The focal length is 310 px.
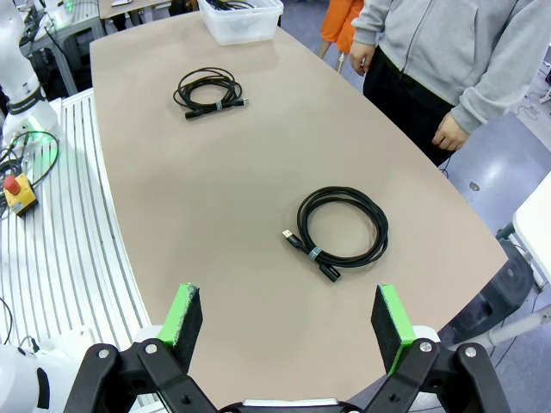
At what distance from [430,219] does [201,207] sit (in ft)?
1.315

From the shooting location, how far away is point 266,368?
0.372 meters

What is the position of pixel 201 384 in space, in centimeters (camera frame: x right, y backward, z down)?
(-9.7, -35.4, 21.9)

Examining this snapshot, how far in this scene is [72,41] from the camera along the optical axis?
1.788 metres

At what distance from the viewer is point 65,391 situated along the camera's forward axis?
1.096ft

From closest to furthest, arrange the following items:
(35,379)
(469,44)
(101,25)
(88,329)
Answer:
(35,379) < (88,329) < (469,44) < (101,25)

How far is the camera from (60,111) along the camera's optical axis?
83.0 cm

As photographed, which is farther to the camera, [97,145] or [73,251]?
[97,145]

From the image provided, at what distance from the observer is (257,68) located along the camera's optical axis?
0.733 meters

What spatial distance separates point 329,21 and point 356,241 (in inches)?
78.34

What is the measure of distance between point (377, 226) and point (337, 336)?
0.625 ft

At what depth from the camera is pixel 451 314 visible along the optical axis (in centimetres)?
42.5

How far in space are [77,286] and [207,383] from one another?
1.255ft

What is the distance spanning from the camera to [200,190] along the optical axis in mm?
516

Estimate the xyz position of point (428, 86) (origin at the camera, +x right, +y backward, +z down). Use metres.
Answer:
(0.417, -0.740, -0.352)

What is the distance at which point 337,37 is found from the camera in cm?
194.1

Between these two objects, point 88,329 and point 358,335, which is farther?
point 88,329

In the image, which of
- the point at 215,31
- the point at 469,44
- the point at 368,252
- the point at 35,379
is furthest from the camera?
the point at 215,31

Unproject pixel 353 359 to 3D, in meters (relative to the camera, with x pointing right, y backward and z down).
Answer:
(0.104, -0.385, 0.197)

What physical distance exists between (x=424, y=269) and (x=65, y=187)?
0.834 m

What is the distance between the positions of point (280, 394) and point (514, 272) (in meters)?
1.129

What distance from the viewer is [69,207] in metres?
0.645

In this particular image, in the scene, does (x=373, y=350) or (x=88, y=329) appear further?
(x=88, y=329)
